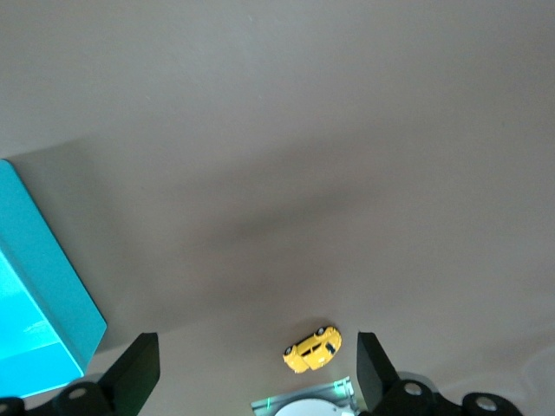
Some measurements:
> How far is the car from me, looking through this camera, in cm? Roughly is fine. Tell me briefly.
56cm or so.
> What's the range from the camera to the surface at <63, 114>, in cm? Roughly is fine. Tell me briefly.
Depth: 45cm.
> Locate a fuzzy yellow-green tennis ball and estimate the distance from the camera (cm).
I can't spot any fuzzy yellow-green tennis ball.
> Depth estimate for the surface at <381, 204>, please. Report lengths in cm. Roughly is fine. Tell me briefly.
Looks like 51cm.
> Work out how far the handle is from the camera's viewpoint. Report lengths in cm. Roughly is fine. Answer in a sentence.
I can't find the handle in this picture.
